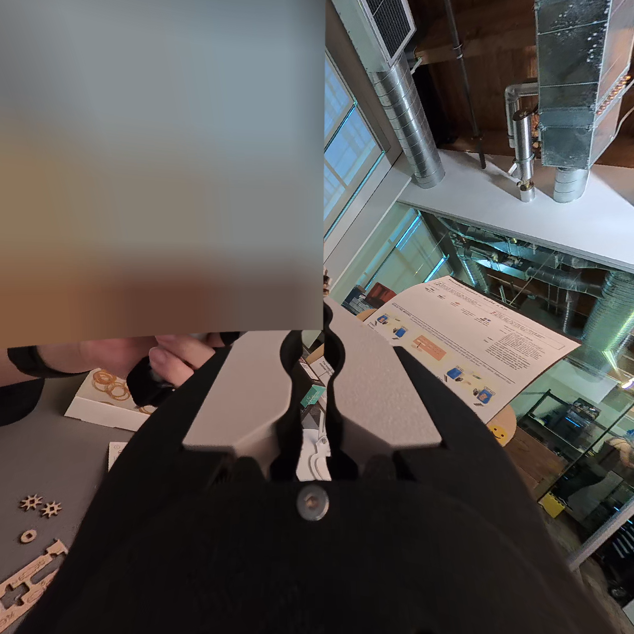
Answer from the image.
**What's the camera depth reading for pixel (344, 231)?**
Approximately 3.8 metres

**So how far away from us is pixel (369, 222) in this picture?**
Approximately 3.6 metres

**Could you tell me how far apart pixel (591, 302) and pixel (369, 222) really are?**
Approximately 3.6 metres

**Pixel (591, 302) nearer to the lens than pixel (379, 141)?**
No

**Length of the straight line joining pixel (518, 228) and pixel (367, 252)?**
Approximately 1.8 metres

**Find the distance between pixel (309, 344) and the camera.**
Approximately 4.1 metres

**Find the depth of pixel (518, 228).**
Approximately 2.5 metres

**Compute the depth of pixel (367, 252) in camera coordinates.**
Approximately 3.8 metres

